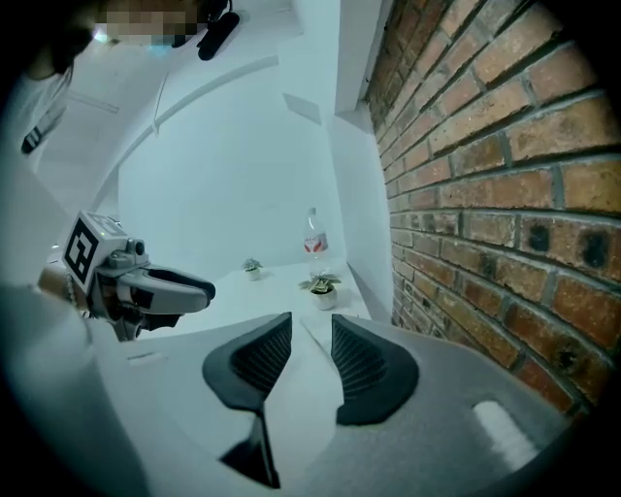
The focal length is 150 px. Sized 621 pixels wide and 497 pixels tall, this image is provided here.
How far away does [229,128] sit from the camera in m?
0.706

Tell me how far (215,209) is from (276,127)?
1.936ft

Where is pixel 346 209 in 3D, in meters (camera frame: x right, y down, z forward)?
(0.151, -0.147, 0.584)

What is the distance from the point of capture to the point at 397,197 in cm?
45.2

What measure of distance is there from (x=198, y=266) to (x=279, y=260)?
0.623m

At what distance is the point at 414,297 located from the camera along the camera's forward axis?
409mm

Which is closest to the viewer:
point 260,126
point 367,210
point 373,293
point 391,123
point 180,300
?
point 180,300

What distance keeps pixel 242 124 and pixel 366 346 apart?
1092mm

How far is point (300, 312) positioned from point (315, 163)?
0.682 meters

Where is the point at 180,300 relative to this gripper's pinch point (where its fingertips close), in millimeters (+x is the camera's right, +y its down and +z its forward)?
(-129, 5, 14)

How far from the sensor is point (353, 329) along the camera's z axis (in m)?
0.080

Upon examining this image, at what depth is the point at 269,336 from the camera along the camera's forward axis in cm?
7.0

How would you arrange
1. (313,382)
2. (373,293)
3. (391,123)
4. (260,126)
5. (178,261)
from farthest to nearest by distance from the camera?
(178,261) > (260,126) > (373,293) > (391,123) > (313,382)

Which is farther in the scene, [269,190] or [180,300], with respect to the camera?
[269,190]

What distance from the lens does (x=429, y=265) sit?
1.067 ft

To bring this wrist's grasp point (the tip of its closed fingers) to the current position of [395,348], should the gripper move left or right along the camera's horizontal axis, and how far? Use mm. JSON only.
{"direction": "right", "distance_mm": 49}

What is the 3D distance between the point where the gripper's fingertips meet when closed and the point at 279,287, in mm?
376

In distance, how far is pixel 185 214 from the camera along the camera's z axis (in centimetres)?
83.2

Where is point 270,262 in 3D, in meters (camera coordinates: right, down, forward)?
(-0.222, 0.097, 0.803)

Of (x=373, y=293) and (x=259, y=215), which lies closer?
(x=373, y=293)

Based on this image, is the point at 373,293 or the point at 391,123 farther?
the point at 373,293

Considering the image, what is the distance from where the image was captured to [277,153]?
0.706 meters

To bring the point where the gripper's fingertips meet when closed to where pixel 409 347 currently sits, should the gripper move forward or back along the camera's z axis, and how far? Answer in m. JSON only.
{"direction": "back", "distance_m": 0.049}

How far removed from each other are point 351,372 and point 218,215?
0.962 m

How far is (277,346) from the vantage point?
3.07 inches

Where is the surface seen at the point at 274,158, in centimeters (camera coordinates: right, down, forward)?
(-19.2, -46.3, 71.2)

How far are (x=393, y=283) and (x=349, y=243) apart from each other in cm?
26.7
